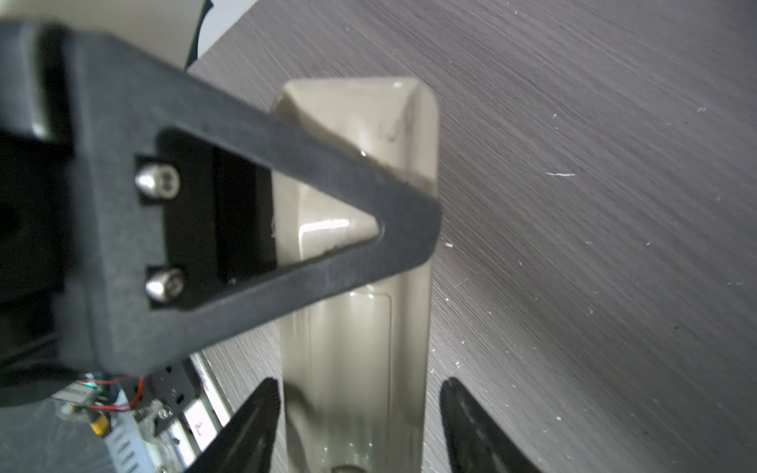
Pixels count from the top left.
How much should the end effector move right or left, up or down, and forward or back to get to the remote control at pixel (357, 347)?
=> Left by 0.0 centimeters, then up by 2.8 centimeters, then back by 0.7 centimeters.
